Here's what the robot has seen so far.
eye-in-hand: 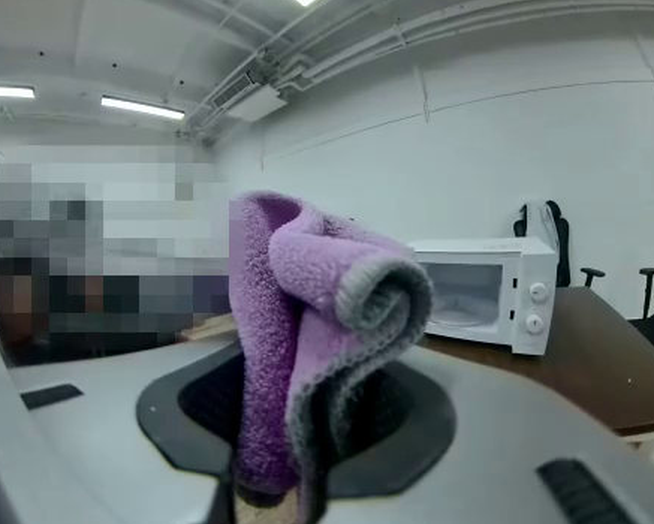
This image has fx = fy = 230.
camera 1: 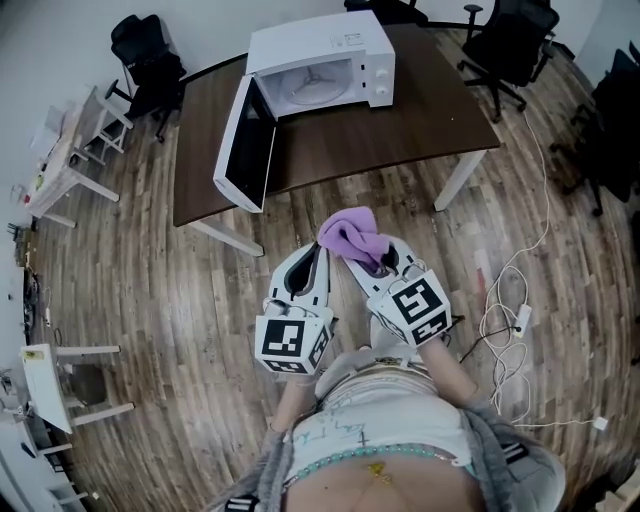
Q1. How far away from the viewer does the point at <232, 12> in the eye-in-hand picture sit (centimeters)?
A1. 131

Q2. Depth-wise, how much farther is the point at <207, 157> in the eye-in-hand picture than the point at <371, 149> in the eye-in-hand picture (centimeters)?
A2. 190

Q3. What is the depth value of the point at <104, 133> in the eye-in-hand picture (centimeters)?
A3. 244

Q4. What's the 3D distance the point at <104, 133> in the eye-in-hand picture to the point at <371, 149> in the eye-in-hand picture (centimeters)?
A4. 448

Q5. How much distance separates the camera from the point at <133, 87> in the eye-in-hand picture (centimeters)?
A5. 212

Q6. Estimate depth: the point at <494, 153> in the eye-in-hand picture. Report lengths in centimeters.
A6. 166

